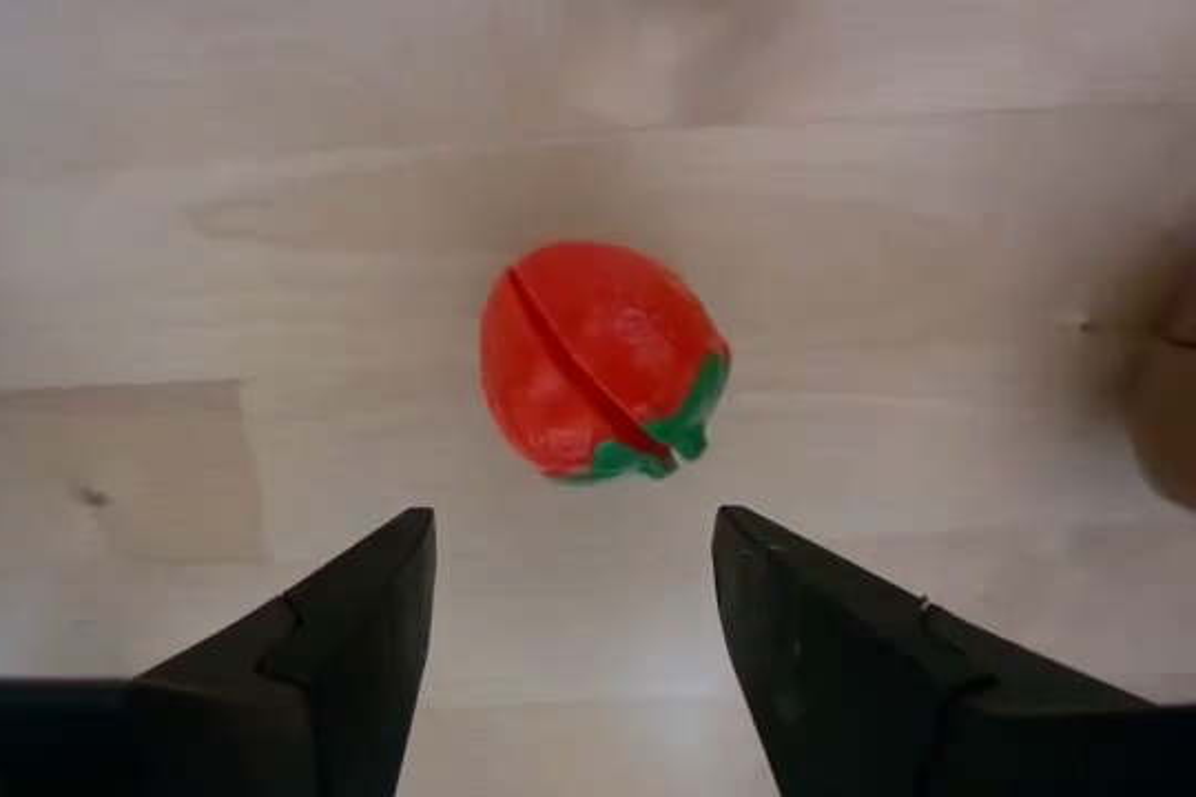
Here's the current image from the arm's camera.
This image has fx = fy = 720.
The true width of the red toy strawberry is 4.2 centimetres.
